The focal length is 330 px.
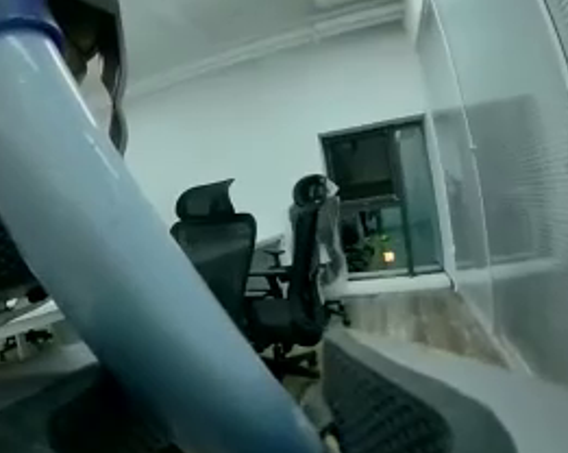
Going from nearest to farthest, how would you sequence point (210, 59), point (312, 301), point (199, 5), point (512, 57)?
point (512, 57)
point (312, 301)
point (199, 5)
point (210, 59)

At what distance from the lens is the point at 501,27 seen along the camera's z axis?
1.10 m

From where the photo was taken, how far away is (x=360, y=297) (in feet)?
12.39

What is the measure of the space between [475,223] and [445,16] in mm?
1465

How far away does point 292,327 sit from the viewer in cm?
173.6

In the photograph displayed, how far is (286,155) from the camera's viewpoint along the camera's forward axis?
13.161ft

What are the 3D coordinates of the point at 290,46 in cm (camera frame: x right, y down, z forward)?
(11.6, -215.5, 359.6)

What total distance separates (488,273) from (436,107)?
164.6cm

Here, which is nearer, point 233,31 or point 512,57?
point 512,57

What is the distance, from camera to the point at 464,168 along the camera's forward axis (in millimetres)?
2347

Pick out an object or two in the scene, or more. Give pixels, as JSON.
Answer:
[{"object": "pole", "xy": [112, 242]}]

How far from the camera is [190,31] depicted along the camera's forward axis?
3.69 meters

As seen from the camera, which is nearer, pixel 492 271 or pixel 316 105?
pixel 492 271

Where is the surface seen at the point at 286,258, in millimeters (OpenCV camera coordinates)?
(23, 308, 3211)

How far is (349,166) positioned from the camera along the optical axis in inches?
159.11

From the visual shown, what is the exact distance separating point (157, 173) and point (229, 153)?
47.90 inches

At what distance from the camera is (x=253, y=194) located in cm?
421.0

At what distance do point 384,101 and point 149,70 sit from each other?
3443 mm
